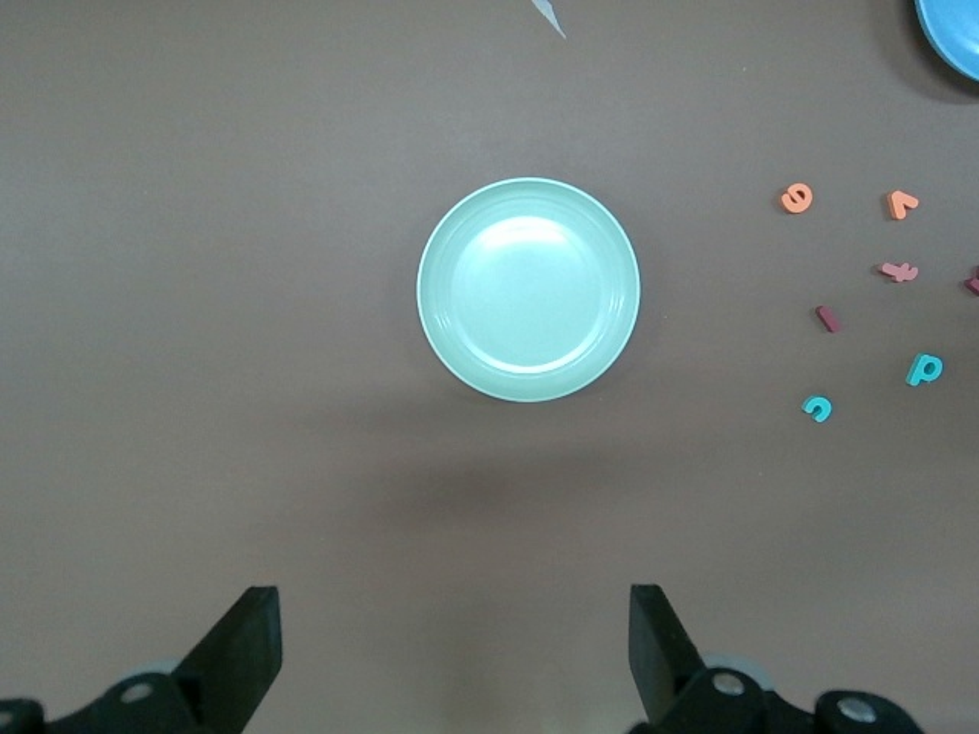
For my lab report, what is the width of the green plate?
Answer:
Roughly 19.5 centimetres
